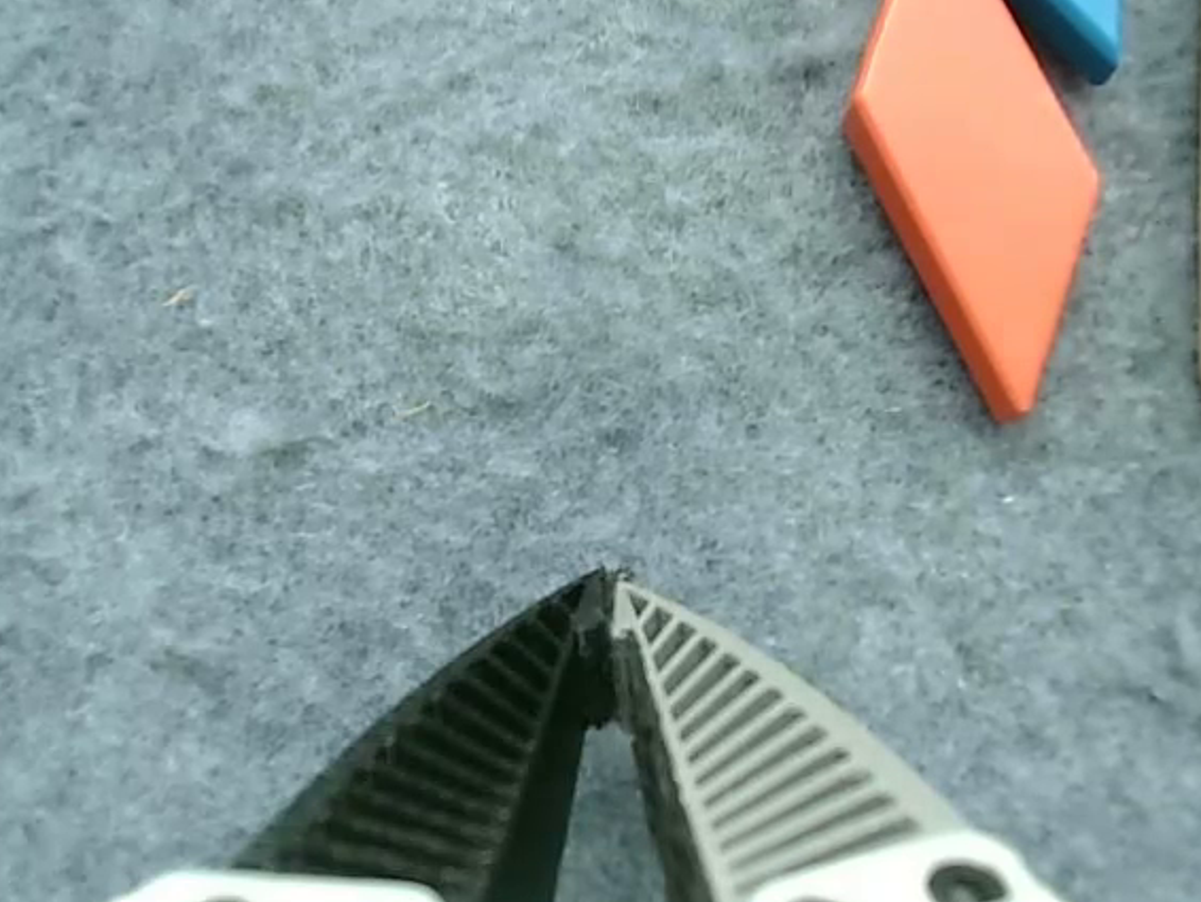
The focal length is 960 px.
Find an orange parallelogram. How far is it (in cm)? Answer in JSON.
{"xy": [972, 172], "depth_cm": 12.7}
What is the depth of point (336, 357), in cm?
13.9
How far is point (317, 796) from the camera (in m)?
0.088
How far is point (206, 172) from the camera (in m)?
0.144
